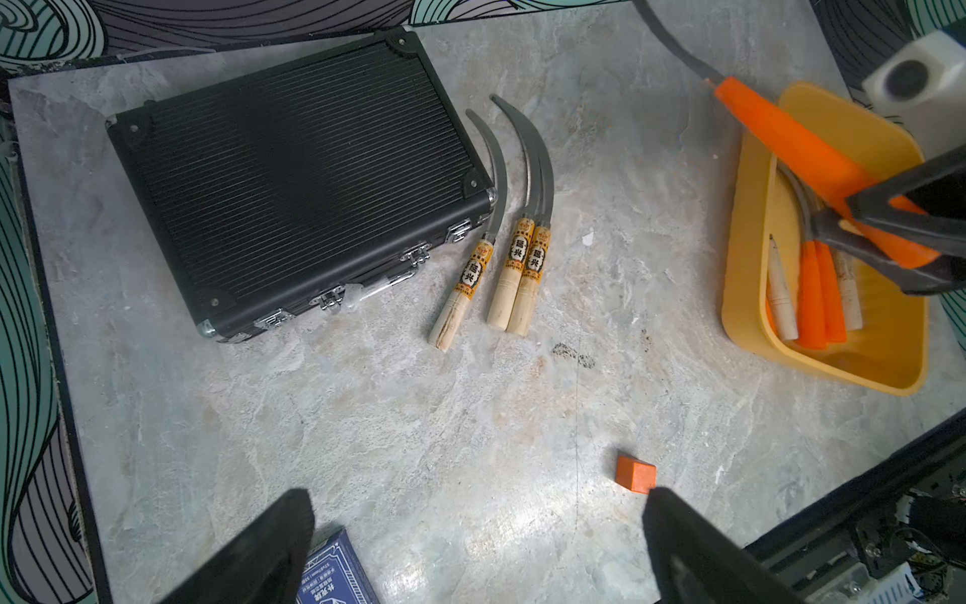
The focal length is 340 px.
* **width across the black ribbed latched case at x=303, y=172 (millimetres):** 207
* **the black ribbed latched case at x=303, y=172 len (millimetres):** 290
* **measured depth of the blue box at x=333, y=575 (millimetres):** 311
